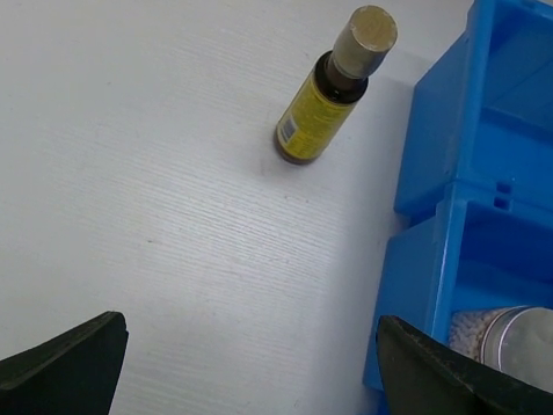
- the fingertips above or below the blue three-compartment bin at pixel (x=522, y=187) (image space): below
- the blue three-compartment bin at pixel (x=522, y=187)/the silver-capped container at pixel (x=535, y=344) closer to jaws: the silver-capped container
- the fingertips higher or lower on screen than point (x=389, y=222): lower
